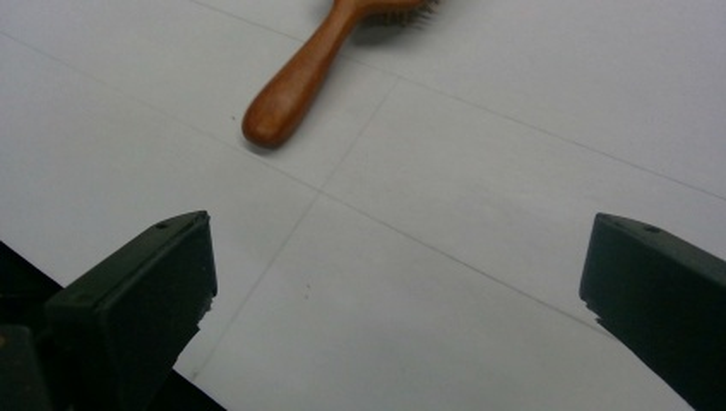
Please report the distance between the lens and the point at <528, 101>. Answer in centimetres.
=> 22.1
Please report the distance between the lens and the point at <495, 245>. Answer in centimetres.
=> 18.6
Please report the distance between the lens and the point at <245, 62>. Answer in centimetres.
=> 25.0
